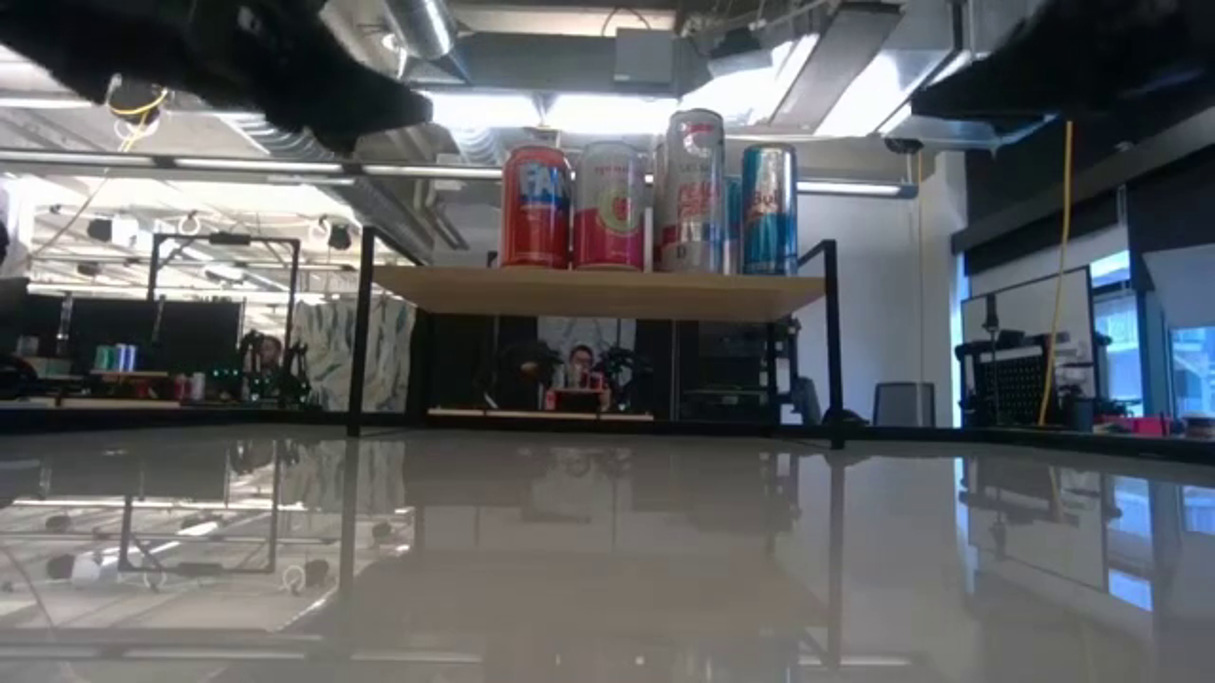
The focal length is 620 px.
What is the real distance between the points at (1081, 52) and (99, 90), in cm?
55.5
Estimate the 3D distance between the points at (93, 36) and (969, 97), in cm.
49.6
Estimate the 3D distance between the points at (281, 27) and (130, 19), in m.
0.087
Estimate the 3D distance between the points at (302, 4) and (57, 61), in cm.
13.9
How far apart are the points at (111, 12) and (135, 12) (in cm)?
1.3
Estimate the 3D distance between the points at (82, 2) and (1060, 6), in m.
0.526
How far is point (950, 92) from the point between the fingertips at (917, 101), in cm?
1.8
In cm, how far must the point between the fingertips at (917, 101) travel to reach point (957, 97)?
2.1
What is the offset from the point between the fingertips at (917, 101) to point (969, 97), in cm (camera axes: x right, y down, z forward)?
2.0, 0.4, -1.7
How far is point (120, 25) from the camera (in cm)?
35.2
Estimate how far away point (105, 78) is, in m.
0.387
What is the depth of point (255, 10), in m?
0.355
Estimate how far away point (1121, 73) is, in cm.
30.5
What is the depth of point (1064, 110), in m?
0.329
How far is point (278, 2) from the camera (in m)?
0.372
